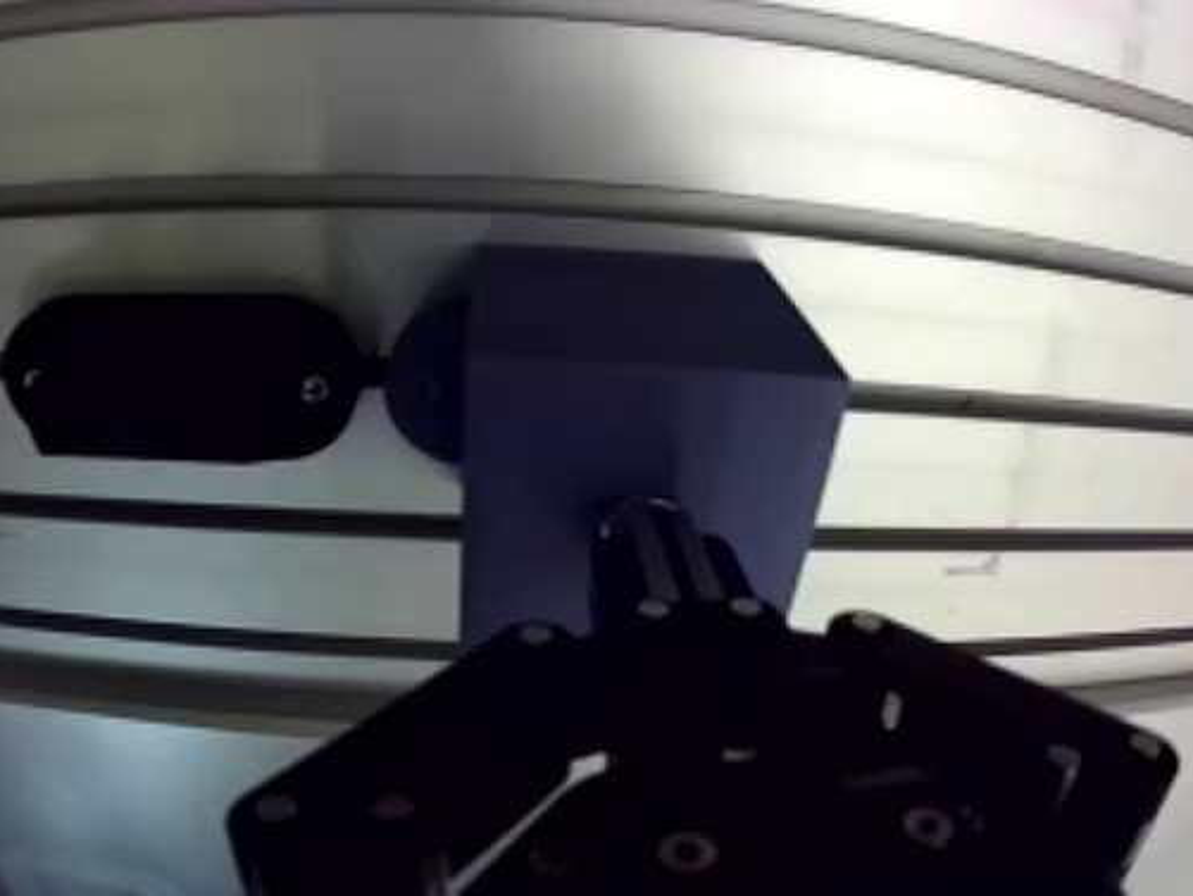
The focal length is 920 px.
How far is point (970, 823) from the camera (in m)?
0.083
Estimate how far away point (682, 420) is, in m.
0.173
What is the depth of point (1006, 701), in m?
0.109
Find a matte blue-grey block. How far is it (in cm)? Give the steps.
Position in the image: (658, 387)
Edge pixels: (464, 444), (831, 451)
Span in pixels = √((831 - 464)² + (451 - 444)²) = 367 px
Physical span ≈ 7.3 cm
Depth = focal length · physical span / span in pixels = 920 · 7.3 / 367 = 18.3 cm
